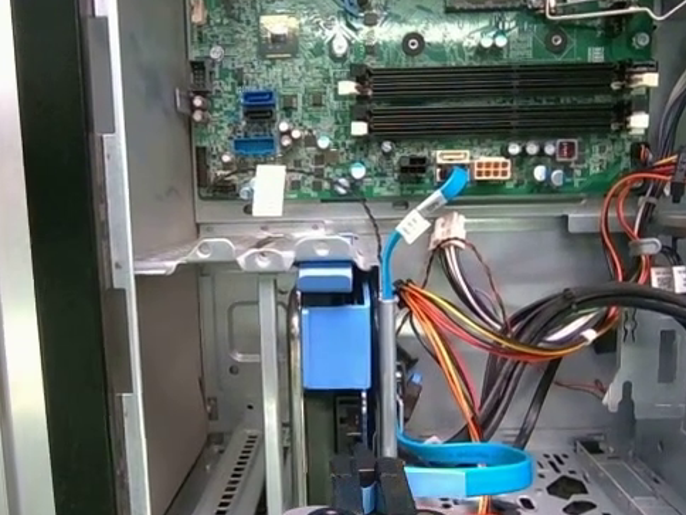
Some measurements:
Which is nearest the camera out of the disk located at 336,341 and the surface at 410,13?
The disk located at 336,341 sits closer.
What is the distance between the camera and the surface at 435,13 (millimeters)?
That's 303 millimeters.
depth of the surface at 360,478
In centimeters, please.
Approximately 14.4 centimeters.
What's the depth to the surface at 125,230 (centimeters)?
About 16.4 centimeters from the camera.
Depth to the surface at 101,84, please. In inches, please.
Approximately 6.2 inches.
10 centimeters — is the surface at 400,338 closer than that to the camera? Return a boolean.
false
